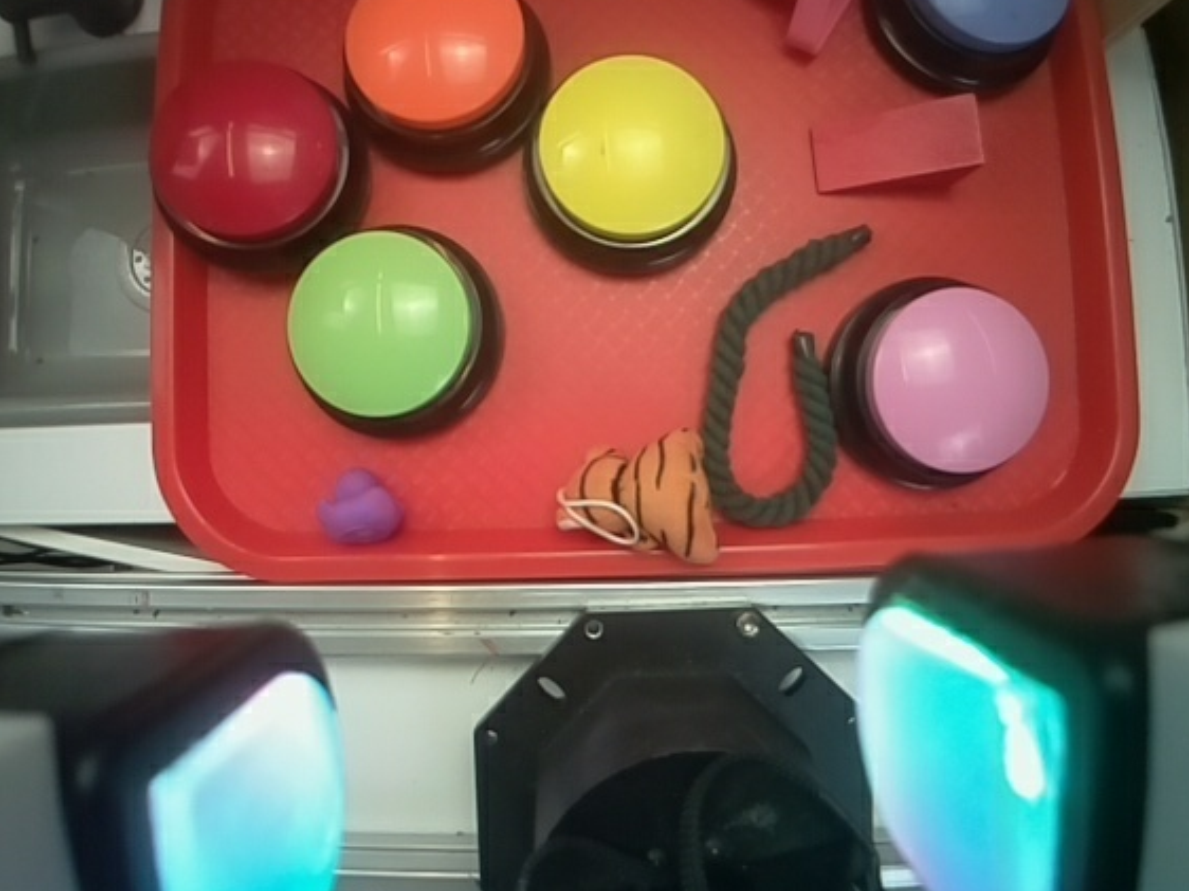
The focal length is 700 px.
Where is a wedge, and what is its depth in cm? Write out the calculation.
Position in the image: (898, 147)
Opposite edges: (813, 159), (980, 129)
Size in pixels = √((980 - 813)² + (159 - 129)²) = 170 px
Real size ≈ 6.7 cm
Distance = focal length · real size / size in pixels = 700 · 6.7 / 170 = 27.6 cm
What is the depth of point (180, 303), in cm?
29.0
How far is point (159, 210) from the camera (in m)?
0.286
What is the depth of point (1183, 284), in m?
0.306
